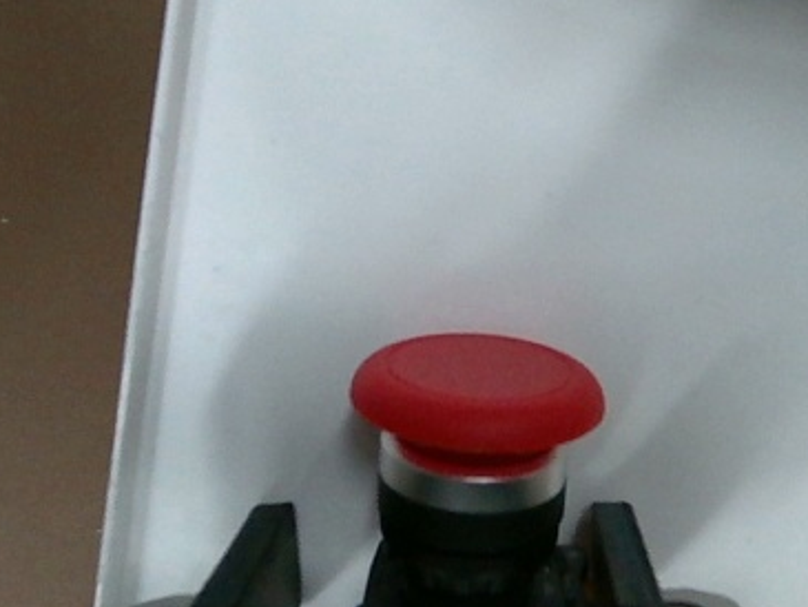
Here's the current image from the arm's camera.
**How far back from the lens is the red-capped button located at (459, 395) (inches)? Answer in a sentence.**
In this image, the depth of the red-capped button located at (459, 395) is roughly 5.1 inches.

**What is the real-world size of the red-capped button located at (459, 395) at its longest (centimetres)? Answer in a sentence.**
At its longest, the red-capped button located at (459, 395) measures roughly 3.9 centimetres.

